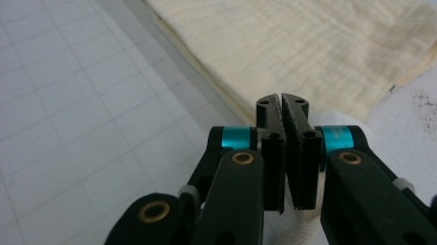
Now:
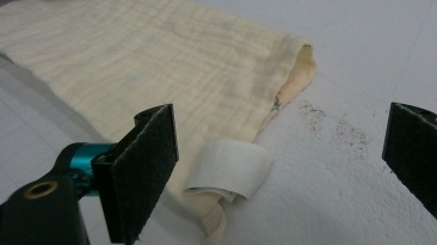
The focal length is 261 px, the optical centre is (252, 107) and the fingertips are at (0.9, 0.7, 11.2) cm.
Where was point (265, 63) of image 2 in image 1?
[387, 32]
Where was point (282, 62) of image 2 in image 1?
[415, 38]
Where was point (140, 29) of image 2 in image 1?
out of view
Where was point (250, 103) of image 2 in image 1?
[364, 76]
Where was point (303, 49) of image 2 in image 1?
out of view
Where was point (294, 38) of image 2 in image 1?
out of view
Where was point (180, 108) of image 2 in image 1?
[282, 59]
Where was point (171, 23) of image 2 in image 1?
out of view
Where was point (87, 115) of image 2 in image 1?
[182, 32]
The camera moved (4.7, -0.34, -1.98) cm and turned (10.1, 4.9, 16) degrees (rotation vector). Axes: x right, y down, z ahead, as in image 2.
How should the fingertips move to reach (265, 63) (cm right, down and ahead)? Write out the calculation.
Same point in image 1: (387, 32)
Lens distortion: small
Corrected for the turn = (387, 32) rotated by (-10.1, -4.9, -16) degrees = (338, 53)
Parallax in x = 338 - 265 = 73 px
Pixels from centre = 338 - 252 = 86 px
Depth = (focal length * move right - pixels from centre * move ahead) / parallax = (261 * 4.7 - 86 * (-1.98)) / 73 = (1226.7 - (-170.28)) / 73 = 1396.98 / 73 = 19.1 cm
Right of the camera = (x - centre x) * depth / focal length = (265 - 252) * 19.1 / 261 = 1.0 cm
Down from the camera = (y - centre y) * depth / focal length = (63 - 107) * 19.1 / 261 = -3.2 cm
From the fingertips = (right, down, depth) - fingertips = (1.0, -3.2, 19.1) - (0.9, 0.7, 11.2) = (0.1, -3.9, 7.9) cm
Would closing now pinch that exact spot? no
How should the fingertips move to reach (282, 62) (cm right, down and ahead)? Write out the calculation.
Same point in image 1: (415, 38)
Lens distortion: small
Corrected for the turn = (415, 38) rotated by (-10.1, -4.9, -16) degrees = (363, 52)
Parallax in x = 363 - 282 = 81 px
Pixels from centre = 363 - 252 = 111 px
Depth = (focal length * move right - pixels from centre * move ahead) / parallax = (261 * 4.7 - 111 * (-1.98)) / 81 = (1226.7 - (-219.78)) / 81 = 1446.48 / 81 = 17.9 cm
Right of the camera = (x - centre x) * depth / focal length = (282 - 252) * 17.9 / 261 = 2.1 cm
Down from the camera = (y - centre y) * depth / focal length = (62 - 107) * 17.9 / 261 = -3.1 cm
From the fingertips = (right, down, depth) - fingertips = (2.1, -3.1, 17.9) - (0.9, 0.7, 11.2) = (1.2, -3.8, 6.7) cm
Would closing now pinch that exact spot? no
